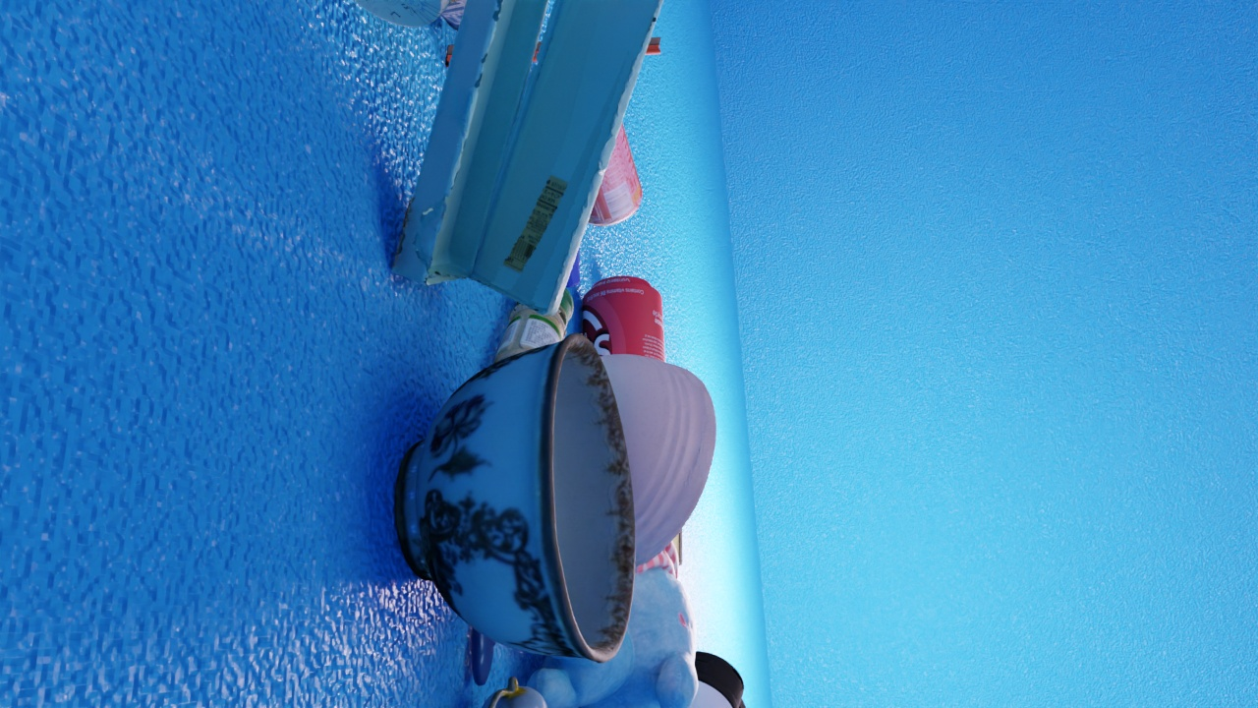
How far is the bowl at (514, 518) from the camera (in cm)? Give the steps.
Endpoints: (572, 336), (572, 658)
Actual size ≈ 16.3 cm
Size in pixels = 658 − 336 = 322 px
Focal length ≈ 900 px
Distance from the camera = focal length × actual size / size in pixels = 900 × 16.3 / 322 = 45.6 cm
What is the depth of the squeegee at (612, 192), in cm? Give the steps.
Endpoints: (447, 46), (577, 284)
Actual size ≈ 20.8 cm
Size in pixels = √((577 − 447)² + (284 − 46)²) = 271 px
Distance from the camera = focal length × actual size / size in pixels = 900 × 20.8 / 271 = 69.1 cm
